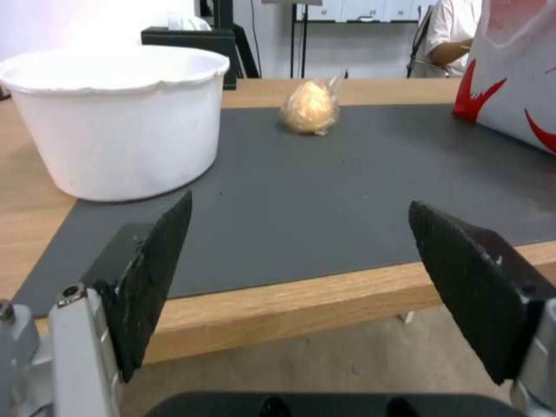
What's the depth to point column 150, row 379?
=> about 100.8 cm
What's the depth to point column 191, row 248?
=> about 25.5 cm
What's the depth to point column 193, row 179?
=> about 34.4 cm
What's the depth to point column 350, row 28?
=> about 291.8 cm
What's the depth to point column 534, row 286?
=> about 7.6 cm
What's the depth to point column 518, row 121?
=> about 44.8 cm
